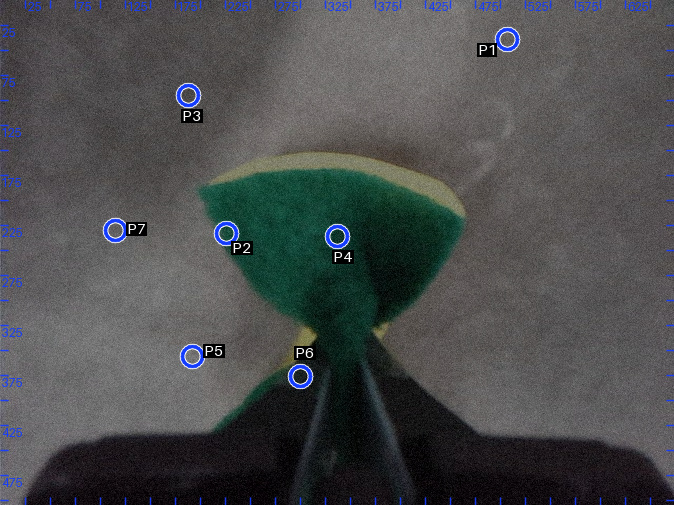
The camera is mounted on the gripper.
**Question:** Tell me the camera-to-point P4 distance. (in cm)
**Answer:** 12.3cm

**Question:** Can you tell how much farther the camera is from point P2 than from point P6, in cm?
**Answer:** 4.0cm

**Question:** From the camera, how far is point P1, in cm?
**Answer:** 14.2cm

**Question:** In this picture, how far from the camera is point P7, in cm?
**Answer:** 15.8cm

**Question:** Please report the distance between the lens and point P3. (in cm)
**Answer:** 15.2cm

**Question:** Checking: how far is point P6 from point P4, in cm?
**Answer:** 3.8cm

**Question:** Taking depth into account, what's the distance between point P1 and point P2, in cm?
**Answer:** 10.2cm

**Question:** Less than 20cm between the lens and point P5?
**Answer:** yes

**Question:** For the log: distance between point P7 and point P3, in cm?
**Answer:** 5.0cm

